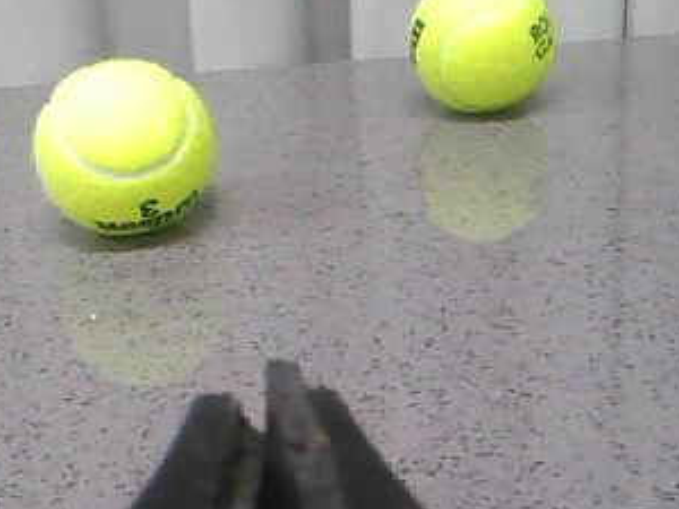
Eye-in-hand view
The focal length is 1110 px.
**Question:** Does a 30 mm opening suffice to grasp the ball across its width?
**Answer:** No.

